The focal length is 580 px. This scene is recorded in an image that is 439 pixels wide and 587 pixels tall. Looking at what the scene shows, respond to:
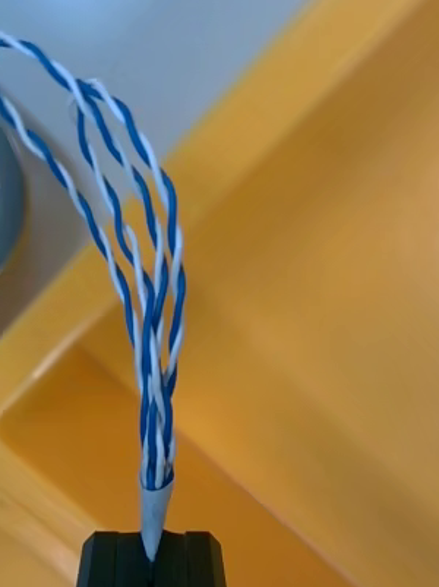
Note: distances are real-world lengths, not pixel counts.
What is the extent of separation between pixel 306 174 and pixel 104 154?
0.072 metres

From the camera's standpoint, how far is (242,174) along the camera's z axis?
0.143 metres

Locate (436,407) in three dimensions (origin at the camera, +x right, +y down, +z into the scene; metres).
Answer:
(0.084, 0.044, 0.236)

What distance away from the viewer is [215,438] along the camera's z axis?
0.822ft

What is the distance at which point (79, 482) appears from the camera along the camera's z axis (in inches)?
7.61

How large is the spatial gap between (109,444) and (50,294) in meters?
0.081

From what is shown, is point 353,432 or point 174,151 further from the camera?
point 353,432

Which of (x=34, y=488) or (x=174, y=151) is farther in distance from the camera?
(x=34, y=488)

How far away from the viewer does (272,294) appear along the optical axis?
0.223 m

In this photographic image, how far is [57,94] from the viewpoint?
0.200 m

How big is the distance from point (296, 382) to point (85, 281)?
0.365 feet

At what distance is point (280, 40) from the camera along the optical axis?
0.430 feet

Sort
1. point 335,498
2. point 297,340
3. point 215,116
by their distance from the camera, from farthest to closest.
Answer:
point 335,498 > point 297,340 > point 215,116

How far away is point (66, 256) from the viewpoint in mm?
225

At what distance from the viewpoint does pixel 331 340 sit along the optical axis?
0.228 m

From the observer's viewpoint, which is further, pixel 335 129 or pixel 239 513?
pixel 239 513

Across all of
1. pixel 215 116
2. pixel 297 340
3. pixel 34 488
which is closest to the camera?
pixel 215 116

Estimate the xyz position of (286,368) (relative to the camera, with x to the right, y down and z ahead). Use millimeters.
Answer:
(26, 29, 234)

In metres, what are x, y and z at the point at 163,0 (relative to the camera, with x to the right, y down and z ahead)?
(-0.018, -0.097, 0.186)

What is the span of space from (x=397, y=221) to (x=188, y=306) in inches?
3.24

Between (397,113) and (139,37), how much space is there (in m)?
0.090

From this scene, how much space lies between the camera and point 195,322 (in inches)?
9.03

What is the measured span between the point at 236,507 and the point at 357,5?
0.648 ft
